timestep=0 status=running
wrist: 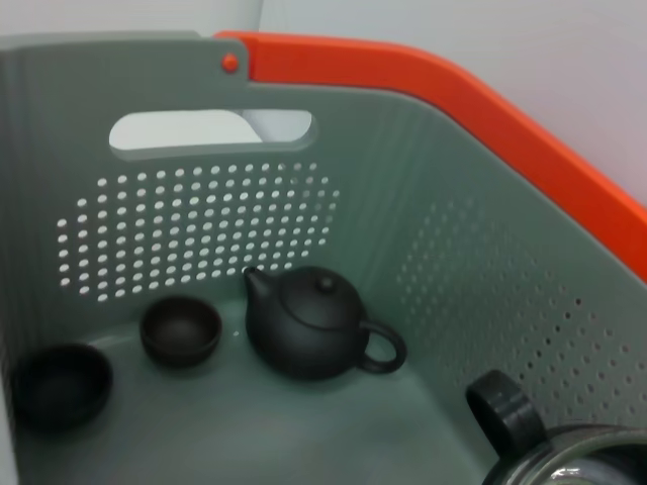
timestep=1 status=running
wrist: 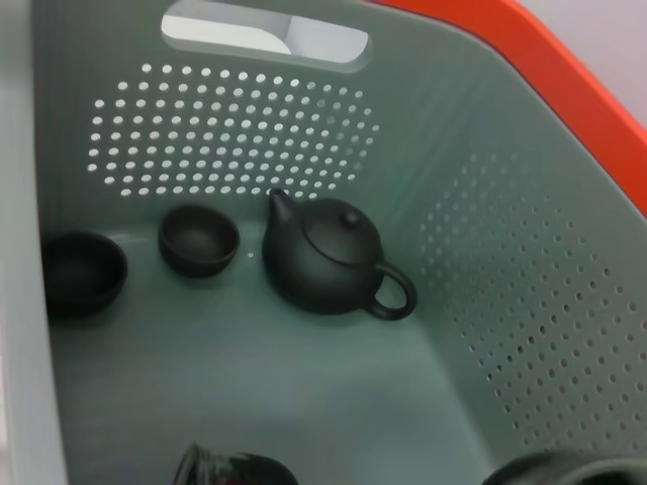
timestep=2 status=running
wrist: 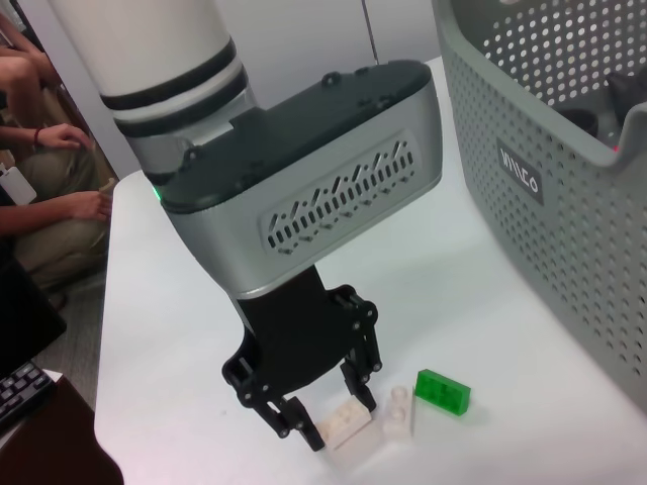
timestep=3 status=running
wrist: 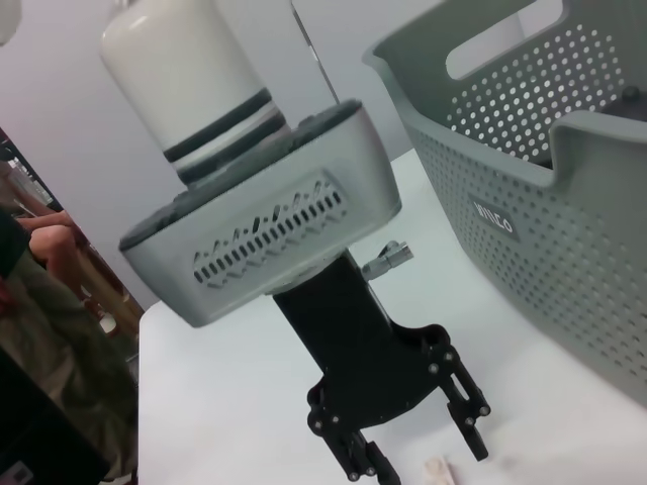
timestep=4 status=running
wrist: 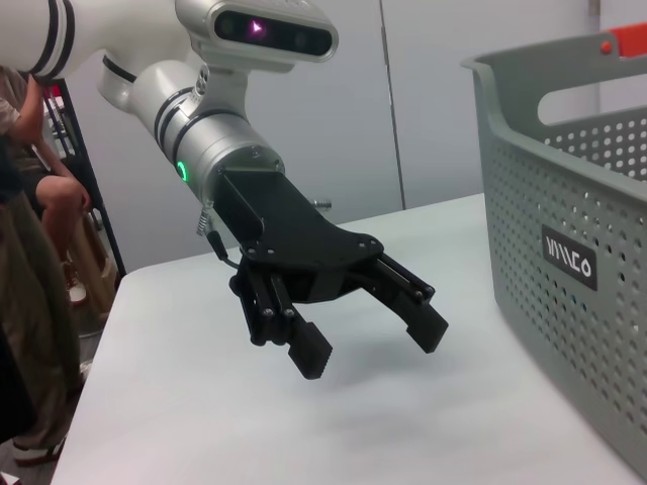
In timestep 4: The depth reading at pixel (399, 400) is 40 cm.
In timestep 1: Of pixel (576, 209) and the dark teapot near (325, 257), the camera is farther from the dark teapot near (325, 257).
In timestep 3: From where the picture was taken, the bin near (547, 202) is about 29 cm away.
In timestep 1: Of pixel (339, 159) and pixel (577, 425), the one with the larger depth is pixel (339, 159).
